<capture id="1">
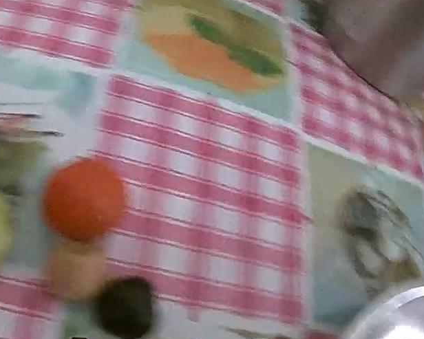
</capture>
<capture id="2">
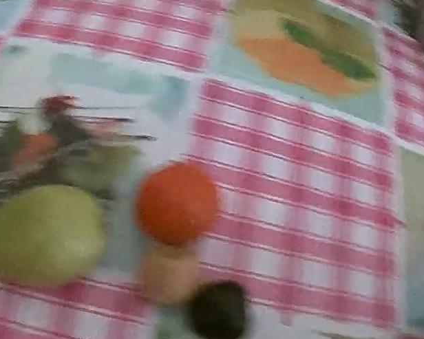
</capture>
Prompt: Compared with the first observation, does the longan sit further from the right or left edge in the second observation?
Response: Left

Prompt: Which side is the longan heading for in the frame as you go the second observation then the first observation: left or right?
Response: Left

